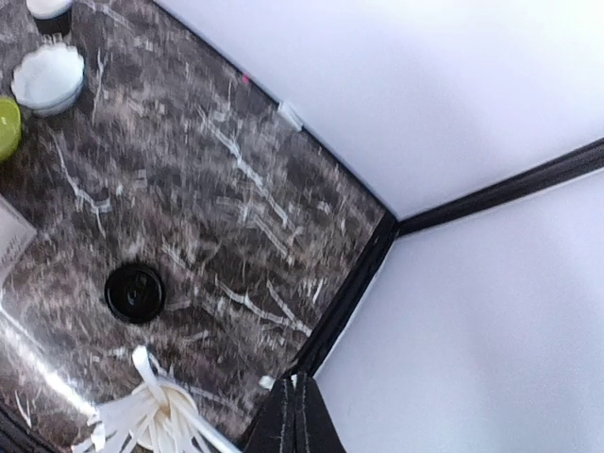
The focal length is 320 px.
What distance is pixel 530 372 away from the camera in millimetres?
245

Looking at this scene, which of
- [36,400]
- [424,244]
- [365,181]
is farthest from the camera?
[365,181]

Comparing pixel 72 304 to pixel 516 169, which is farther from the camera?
pixel 516 169

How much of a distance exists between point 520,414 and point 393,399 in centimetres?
18.2

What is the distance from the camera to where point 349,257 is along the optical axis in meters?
0.598

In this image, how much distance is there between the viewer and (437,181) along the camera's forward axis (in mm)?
561

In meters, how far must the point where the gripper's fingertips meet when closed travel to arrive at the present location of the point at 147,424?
0.316

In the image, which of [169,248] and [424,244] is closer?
[169,248]

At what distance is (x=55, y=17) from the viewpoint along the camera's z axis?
370mm

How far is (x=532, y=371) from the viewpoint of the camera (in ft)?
0.803

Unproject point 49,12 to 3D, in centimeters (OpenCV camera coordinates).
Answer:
(-41.2, -36.2, 35.2)

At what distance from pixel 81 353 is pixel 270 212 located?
37.9 cm

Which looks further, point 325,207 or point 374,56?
point 325,207

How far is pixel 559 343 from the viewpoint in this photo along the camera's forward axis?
0.238 meters

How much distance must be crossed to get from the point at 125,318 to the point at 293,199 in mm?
344

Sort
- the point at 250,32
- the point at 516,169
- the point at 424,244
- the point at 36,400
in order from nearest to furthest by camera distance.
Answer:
the point at 36,400 < the point at 516,169 < the point at 250,32 < the point at 424,244

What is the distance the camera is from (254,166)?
0.559 metres

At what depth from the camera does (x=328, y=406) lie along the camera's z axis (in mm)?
463

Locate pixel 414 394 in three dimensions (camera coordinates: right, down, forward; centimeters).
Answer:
(15.4, 21.2, 35.3)

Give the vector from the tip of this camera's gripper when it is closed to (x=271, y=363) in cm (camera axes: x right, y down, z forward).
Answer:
(-3.6, 16.6, 39.2)

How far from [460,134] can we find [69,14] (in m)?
0.714

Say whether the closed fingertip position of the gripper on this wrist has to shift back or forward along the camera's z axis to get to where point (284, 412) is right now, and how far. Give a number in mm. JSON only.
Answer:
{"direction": "back", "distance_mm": 21}

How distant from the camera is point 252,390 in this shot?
0.463m

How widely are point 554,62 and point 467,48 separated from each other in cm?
12.4

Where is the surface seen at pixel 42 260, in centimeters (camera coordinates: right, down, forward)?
(-36.7, 4.8, 37.5)

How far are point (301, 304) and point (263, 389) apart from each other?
0.156 m

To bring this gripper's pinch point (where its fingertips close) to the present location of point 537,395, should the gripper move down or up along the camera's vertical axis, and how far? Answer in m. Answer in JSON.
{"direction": "down", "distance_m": 0.110}
